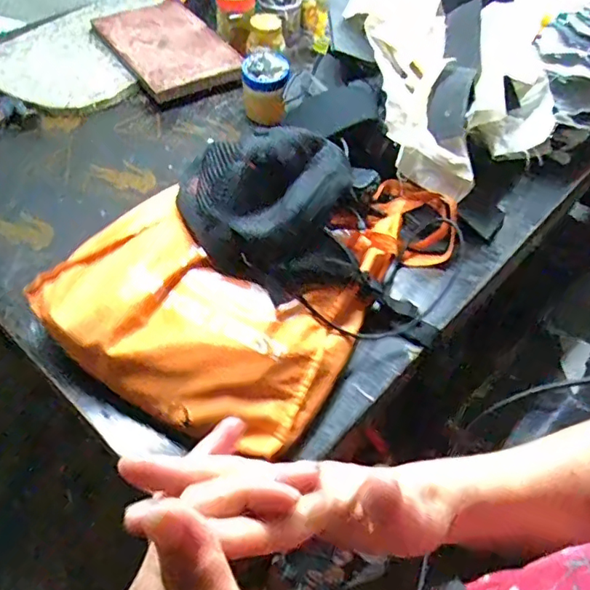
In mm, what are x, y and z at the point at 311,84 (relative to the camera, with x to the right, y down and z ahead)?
(25, -305, 783)

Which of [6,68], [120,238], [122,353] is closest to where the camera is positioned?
[122,353]

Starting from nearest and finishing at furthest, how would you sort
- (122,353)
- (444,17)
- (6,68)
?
(122,353) → (444,17) → (6,68)

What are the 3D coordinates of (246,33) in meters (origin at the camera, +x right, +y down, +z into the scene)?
(-0.087, -0.472, 0.976)

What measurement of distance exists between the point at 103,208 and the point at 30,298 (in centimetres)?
23.0

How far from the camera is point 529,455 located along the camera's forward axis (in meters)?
0.350

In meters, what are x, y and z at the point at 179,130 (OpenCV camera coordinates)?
(-0.194, -0.276, 0.910)

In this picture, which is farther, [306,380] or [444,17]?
[444,17]

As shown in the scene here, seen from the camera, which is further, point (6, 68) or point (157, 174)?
point (6, 68)

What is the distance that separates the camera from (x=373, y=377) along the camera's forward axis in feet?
2.007

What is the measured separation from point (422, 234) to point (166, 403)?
1.390 ft

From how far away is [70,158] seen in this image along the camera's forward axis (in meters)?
0.842

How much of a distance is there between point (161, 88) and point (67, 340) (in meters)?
0.523

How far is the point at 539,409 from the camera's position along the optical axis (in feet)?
2.749

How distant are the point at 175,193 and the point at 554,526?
0.527 m

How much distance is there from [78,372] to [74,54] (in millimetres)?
677

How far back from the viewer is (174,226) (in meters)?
0.634

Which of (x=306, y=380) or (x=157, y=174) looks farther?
(x=157, y=174)

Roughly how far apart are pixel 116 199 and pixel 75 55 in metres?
0.392

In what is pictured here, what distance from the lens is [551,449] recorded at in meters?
0.354

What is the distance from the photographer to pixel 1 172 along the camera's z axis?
80.7 centimetres

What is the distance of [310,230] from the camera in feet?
1.951

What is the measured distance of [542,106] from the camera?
779 millimetres
